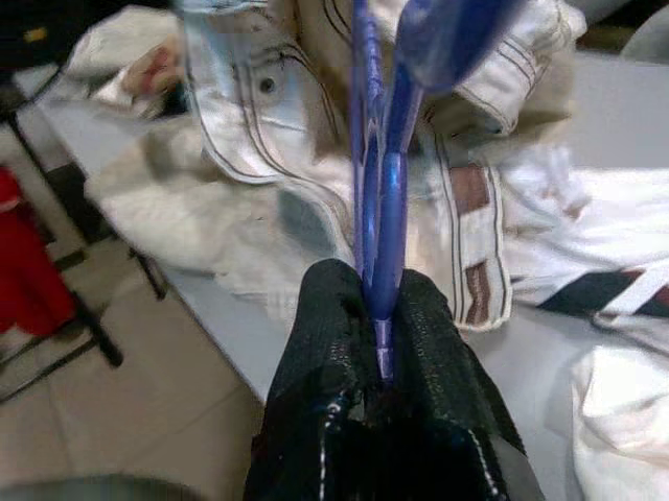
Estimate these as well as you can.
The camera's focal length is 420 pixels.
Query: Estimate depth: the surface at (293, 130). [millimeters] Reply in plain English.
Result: Looking through the camera, the surface at (293, 130) is about 231 millimeters away.
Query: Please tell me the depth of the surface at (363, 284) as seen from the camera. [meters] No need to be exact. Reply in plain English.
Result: From the lens, the surface at (363, 284) is about 0.08 meters away.
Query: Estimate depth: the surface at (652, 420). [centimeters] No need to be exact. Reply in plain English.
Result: From the lens, the surface at (652, 420) is about 20 centimeters away.
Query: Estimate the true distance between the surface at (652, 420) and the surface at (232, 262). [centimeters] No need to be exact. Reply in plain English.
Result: The surface at (652, 420) and the surface at (232, 262) are 26 centimeters apart.
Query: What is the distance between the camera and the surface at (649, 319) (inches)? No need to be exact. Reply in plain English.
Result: In camera coordinates, the surface at (649, 319) has a depth of 9 inches.
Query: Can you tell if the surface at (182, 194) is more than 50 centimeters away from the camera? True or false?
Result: false
